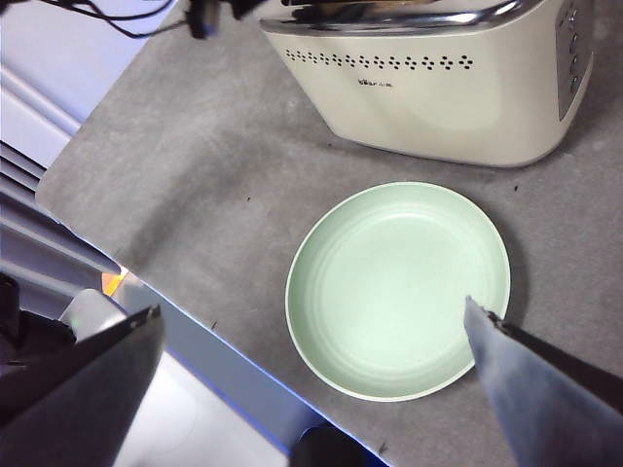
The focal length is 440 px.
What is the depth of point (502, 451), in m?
0.313
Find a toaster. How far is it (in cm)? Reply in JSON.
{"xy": [470, 82], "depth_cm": 31.2}
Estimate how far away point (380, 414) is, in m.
0.362
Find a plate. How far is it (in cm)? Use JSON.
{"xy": [385, 269], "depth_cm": 41.4}
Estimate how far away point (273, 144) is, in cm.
57.1
